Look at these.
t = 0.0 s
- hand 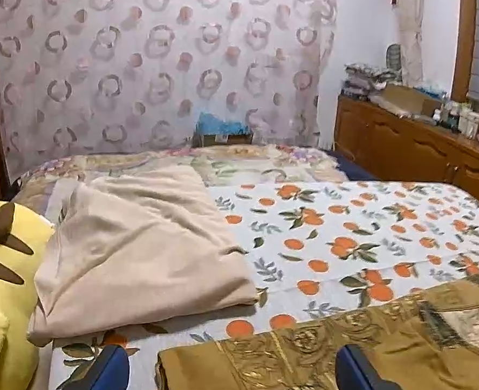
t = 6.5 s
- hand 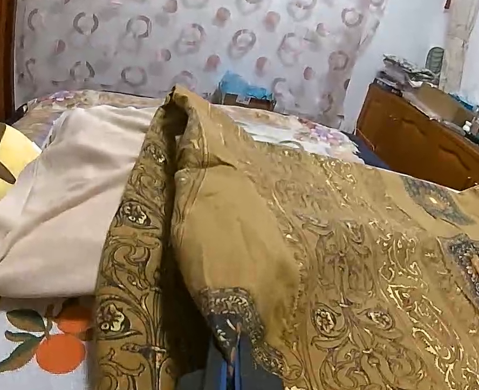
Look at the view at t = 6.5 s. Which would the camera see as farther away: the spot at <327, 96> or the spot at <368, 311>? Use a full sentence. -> As for the spot at <327, 96> and the spot at <368, 311>, the farther away is the spot at <327, 96>.
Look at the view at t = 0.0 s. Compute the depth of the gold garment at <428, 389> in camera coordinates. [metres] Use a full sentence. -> The picture puts the gold garment at <428, 389> at a depth of 0.18 m.
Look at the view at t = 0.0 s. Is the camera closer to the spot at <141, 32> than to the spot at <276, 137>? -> Yes
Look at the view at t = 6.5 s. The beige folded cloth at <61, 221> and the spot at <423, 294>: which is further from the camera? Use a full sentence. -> Of the beige folded cloth at <61, 221> and the spot at <423, 294>, the one farther from the camera is the spot at <423, 294>.
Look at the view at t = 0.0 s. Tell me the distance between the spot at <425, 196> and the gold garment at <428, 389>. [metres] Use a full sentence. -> From the spot at <425, 196> to the gold garment at <428, 389> it is 0.40 m.
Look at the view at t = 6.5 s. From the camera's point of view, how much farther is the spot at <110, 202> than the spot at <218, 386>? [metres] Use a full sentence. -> From the camera, the spot at <110, 202> is more distant than the spot at <218, 386> by 0.11 m.
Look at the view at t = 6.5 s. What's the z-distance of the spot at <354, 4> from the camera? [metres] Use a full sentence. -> From where the picture was taken, the spot at <354, 4> is about 1.80 m away.
